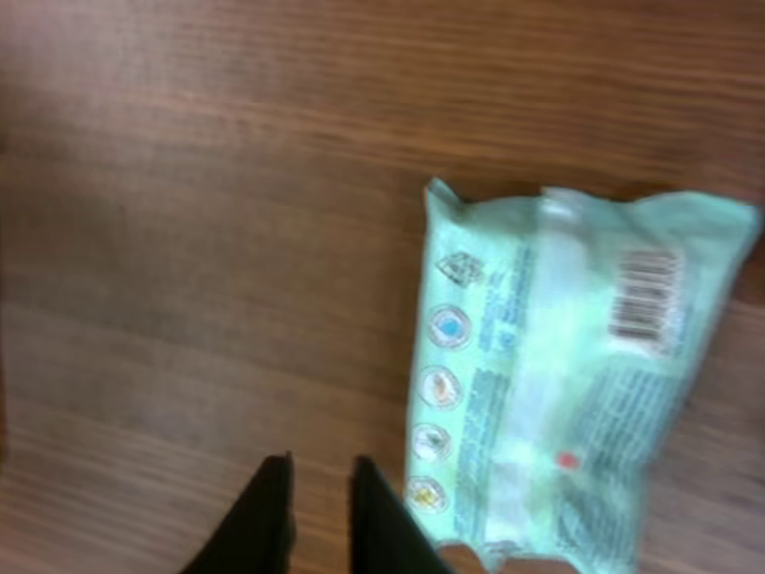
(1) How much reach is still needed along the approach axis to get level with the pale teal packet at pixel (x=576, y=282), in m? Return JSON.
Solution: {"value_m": 0.057}
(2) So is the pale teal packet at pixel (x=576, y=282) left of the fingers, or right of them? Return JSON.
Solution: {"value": "right"}
